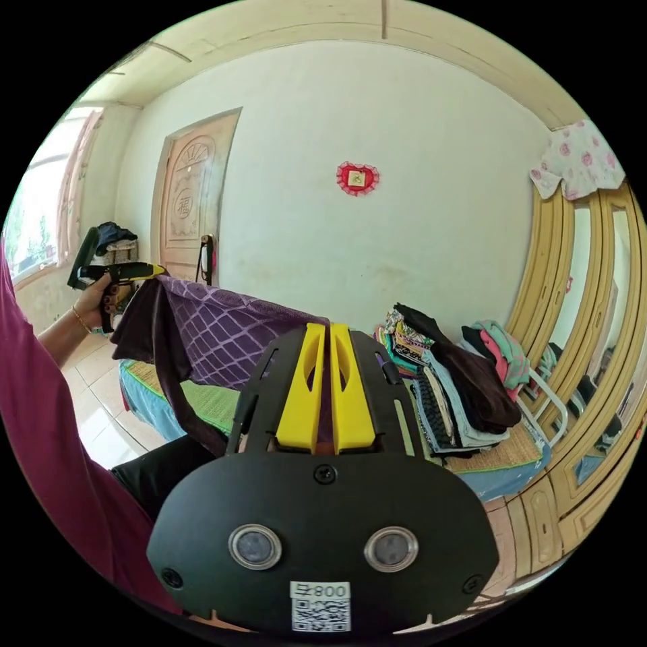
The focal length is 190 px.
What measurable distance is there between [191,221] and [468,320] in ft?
8.45

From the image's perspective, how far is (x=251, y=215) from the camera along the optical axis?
126.0 centimetres

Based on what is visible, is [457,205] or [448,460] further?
[457,205]

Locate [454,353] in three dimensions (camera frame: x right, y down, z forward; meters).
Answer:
(0.536, 0.102, 0.681)

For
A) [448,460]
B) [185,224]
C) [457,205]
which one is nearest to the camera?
[448,460]

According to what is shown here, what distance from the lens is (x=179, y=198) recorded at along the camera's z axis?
4.214 ft

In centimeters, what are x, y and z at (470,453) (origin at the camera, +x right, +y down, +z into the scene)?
(59.1, 51.1, 54.0)

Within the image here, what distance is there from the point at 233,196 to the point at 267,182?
1.072ft

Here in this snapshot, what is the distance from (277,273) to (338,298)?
50.9cm

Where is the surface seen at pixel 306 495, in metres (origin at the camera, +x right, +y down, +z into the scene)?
(-0.005, 0.045, 0.040)

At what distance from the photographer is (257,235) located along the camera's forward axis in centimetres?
131.2

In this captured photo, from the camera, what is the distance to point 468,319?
1248 mm

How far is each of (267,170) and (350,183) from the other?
0.65m

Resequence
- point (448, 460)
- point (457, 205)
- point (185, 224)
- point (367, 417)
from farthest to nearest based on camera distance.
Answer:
point (185, 224) > point (457, 205) > point (448, 460) > point (367, 417)

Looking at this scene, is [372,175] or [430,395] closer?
[430,395]

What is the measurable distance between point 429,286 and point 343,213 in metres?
0.80

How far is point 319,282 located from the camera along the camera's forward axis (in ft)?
4.49

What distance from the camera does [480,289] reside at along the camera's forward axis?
115.5 cm

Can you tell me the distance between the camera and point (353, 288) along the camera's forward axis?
1.35m

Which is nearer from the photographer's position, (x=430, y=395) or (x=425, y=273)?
(x=430, y=395)

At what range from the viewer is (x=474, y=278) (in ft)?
3.74

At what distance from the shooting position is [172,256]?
60.24 inches

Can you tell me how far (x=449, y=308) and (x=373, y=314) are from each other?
0.60 m
